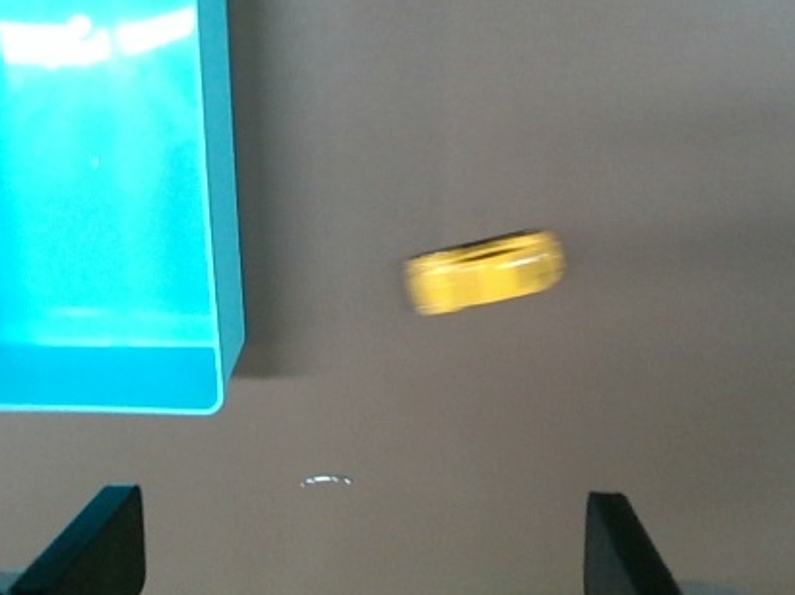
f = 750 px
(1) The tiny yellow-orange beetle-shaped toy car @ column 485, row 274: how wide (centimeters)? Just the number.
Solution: 5.1
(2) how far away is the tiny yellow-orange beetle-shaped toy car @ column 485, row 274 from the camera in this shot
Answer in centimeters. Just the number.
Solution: 58.8
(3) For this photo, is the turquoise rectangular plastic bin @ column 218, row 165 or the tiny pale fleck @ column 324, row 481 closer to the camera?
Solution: turquoise rectangular plastic bin
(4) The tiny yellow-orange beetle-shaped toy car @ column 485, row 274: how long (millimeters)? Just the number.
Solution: 126
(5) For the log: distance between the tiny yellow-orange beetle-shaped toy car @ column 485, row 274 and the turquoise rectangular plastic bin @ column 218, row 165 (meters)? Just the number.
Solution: 0.217
